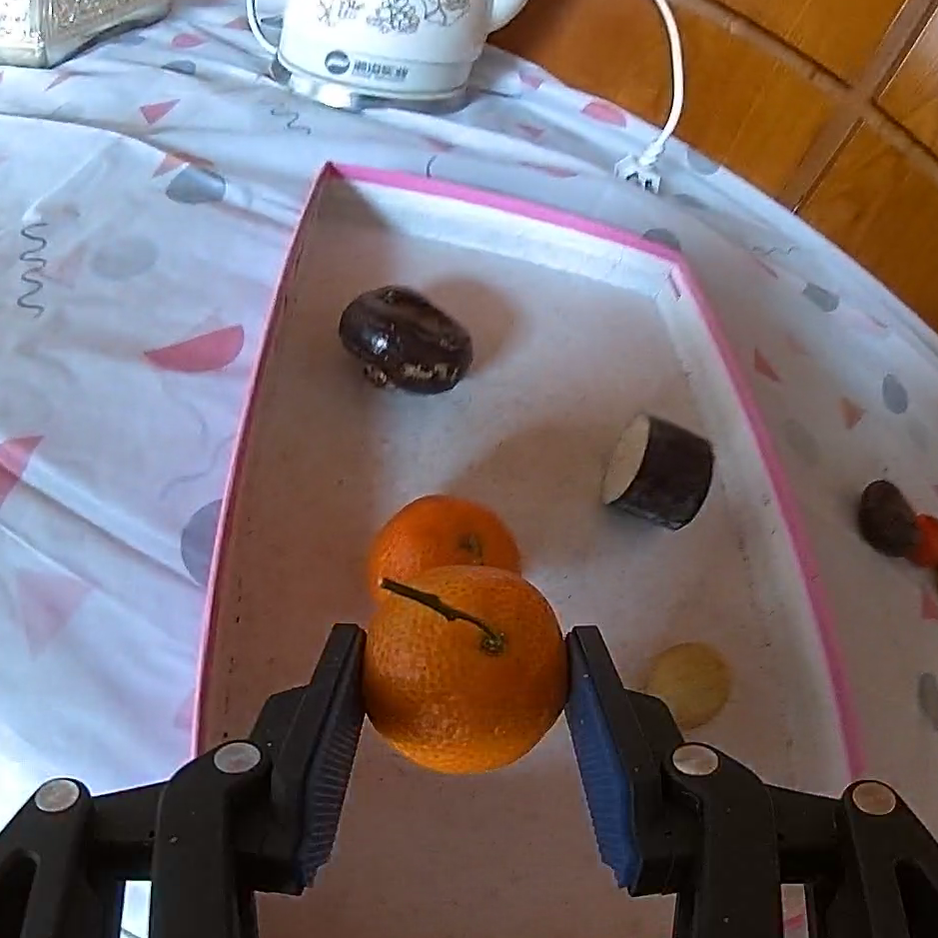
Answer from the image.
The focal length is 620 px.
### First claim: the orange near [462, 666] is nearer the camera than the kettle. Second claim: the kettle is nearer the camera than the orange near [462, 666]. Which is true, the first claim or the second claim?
the first claim

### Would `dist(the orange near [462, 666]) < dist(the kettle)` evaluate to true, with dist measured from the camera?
yes

